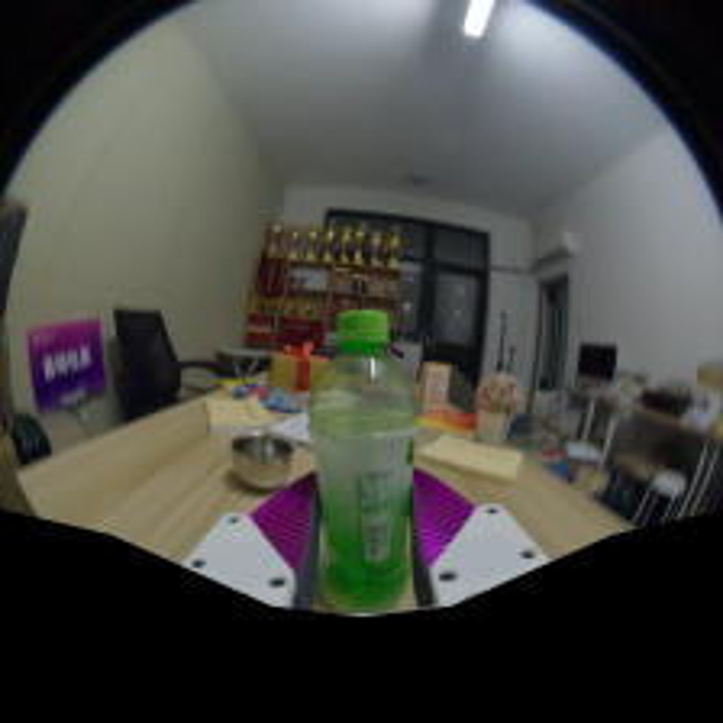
From where the camera sits, does the desk at 146,479 lie nearer than the point at 234,224? (Y/N) -> Y
Which one is deeper in the image, the green bottle at 363,453 or the shelf at 324,285? -> shelf
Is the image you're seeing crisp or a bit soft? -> A bit soft and blurry.
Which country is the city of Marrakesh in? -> Morocco.
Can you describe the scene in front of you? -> I'm looking at an office-like room through a wide, curved view, with a green-capped bottle between the gripper's fingers. Behind it is a light wooden table with a metal bowl, papers and a gift-like box with a red ribbon. Further back there are shelves topped with gold trophies, a dark-framed door and a side desk with a monitor.
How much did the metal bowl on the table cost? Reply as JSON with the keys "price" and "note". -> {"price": null, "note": "I can't tell what the bowl cost from the photo."}
